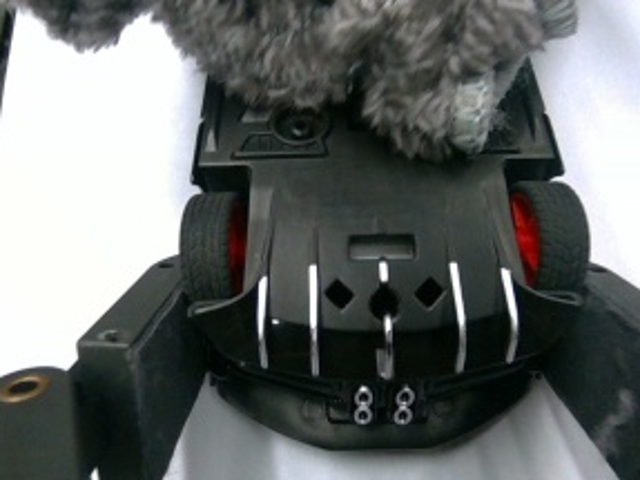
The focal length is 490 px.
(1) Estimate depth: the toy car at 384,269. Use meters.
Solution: 0.072 meters
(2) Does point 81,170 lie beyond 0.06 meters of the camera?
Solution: Yes
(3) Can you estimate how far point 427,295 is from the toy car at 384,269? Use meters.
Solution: 0.007 meters
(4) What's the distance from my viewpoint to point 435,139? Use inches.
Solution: 3.1 inches
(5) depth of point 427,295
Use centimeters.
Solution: 7.2 centimeters
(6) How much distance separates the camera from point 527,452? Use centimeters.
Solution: 9.5 centimeters
